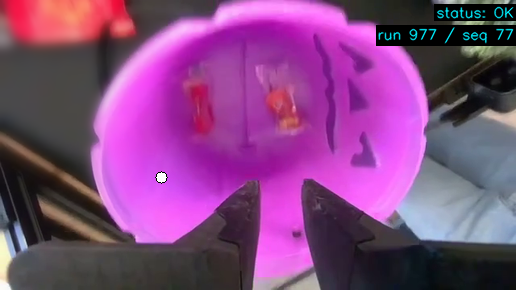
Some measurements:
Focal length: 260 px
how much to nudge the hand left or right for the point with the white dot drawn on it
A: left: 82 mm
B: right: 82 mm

A

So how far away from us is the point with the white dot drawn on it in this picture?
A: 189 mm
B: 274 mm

A

